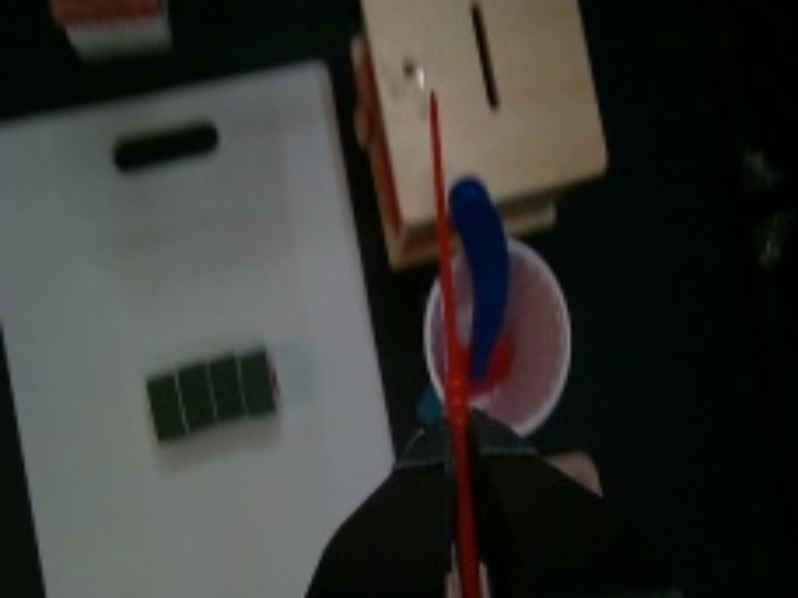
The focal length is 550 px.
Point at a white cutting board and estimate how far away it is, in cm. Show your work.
Position in the image: (176, 575)
Edge pixels: (23, 433), (375, 375)
Span in pixels = sqrt((375 - 23)**2 + (433 - 375)**2) = 357 px
Real span ~ 27.1 cm
Distance from the camera = focal length * real span / span in pixels = 550 * 27.1 / 357 = 41.8 cm
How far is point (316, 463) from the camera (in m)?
0.45
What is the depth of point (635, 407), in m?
0.50
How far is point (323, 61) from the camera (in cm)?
45.9
